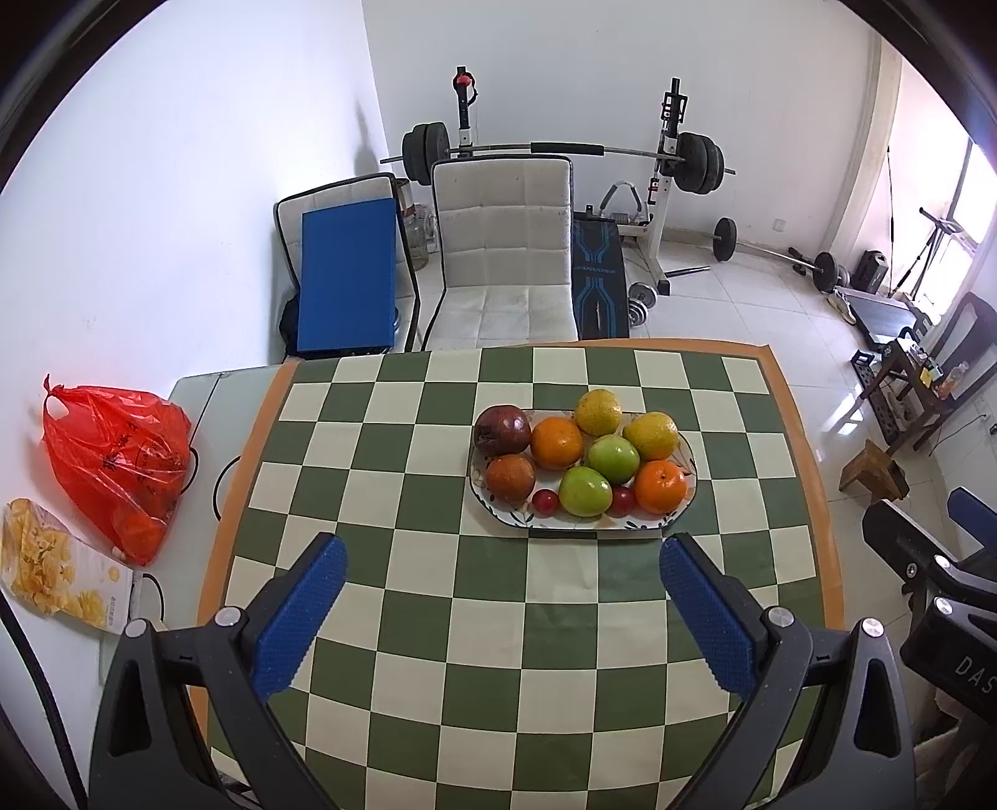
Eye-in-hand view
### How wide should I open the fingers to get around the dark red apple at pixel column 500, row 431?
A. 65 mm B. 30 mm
A. 65 mm

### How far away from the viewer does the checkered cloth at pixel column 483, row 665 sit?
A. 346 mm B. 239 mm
A. 346 mm

